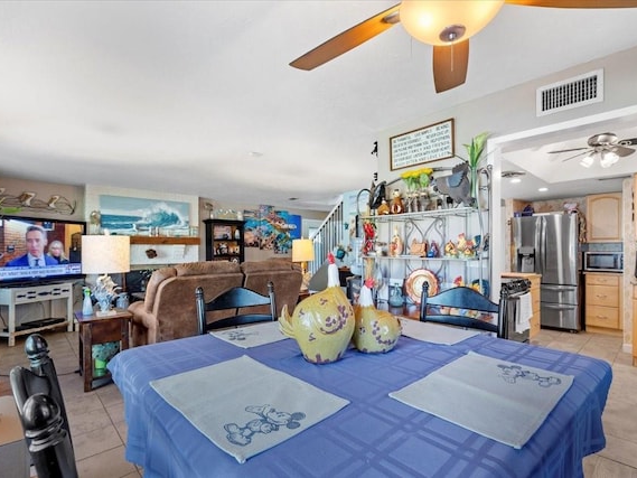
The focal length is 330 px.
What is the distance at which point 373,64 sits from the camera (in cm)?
201

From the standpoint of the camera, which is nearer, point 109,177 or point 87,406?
point 87,406

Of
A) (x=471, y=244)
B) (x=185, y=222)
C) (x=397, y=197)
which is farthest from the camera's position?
(x=185, y=222)

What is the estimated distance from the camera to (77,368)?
10.6 ft

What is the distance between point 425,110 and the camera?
263cm

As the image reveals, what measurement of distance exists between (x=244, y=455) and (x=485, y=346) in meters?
0.96

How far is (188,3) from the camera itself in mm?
1511

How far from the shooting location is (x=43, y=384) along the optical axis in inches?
26.2

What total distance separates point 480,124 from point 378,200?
96 centimetres

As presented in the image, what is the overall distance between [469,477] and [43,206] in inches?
262

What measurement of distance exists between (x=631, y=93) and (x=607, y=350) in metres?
3.26

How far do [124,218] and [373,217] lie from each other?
4919 millimetres

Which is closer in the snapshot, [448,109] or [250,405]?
[250,405]

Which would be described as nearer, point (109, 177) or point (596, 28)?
point (596, 28)

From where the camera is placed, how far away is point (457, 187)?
7.46 ft

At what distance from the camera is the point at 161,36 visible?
175 centimetres

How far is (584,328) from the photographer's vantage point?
4634 mm

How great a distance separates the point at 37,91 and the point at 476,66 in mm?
2911

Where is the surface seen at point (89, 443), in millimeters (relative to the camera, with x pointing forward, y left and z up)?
(2005, 1363, -1220)

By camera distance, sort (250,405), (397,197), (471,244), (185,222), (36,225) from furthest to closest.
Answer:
(185,222)
(36,225)
(397,197)
(471,244)
(250,405)

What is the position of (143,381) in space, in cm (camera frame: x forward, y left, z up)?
(92, 48, -39)

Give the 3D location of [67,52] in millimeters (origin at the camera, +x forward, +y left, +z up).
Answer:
(1886, 1399, 1045)

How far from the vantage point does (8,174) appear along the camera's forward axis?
474 centimetres
